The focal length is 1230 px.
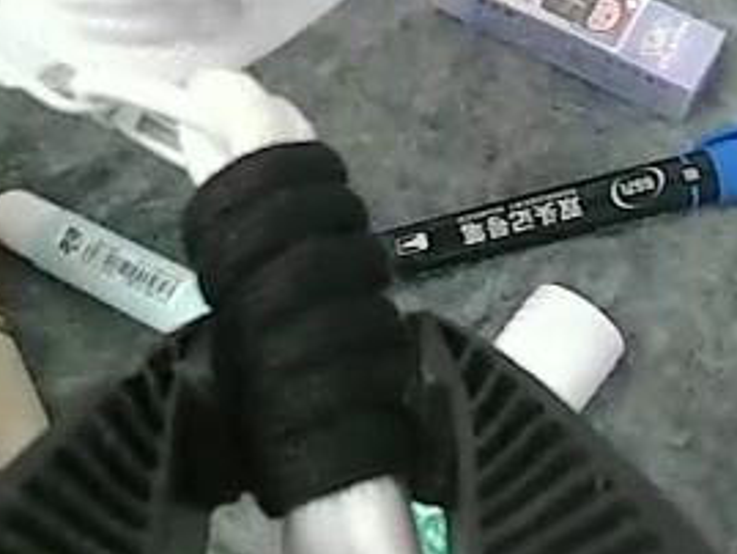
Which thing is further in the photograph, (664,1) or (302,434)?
(664,1)

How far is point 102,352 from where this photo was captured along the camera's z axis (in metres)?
0.240

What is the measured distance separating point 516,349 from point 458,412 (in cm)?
11.0

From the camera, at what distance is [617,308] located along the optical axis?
23.8 centimetres

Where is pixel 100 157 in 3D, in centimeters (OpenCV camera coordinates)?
(-5.5, -2.5, 25.5)

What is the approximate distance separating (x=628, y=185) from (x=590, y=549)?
5.97 inches

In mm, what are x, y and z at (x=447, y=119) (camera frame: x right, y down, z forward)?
(16, -33, 254)

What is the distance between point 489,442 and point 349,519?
0.015 meters

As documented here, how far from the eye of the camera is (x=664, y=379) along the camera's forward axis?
0.765ft

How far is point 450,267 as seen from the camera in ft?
0.798

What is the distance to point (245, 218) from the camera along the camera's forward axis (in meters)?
0.126

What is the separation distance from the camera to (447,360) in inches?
4.89

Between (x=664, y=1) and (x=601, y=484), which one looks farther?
(x=664, y=1)

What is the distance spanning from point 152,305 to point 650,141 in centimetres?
10.5

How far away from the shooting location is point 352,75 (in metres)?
0.259

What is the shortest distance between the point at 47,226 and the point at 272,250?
5.10 inches

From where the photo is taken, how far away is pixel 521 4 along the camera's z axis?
248 millimetres

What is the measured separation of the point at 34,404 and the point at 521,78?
117mm

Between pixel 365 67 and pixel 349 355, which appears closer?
pixel 349 355

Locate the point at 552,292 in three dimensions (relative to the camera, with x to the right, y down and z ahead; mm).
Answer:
(34, 3, 231)

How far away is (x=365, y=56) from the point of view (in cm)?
26.0
